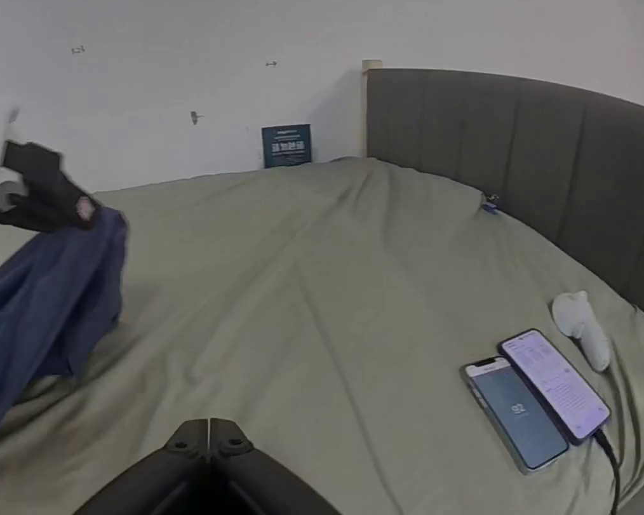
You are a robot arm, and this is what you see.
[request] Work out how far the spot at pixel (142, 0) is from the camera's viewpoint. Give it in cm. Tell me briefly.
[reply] I'd say 82.7 cm.
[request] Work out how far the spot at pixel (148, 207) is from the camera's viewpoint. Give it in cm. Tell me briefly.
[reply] I'd say 78.4 cm.
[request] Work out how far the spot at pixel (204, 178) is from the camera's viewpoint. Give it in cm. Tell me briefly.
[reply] I'd say 105.0 cm.
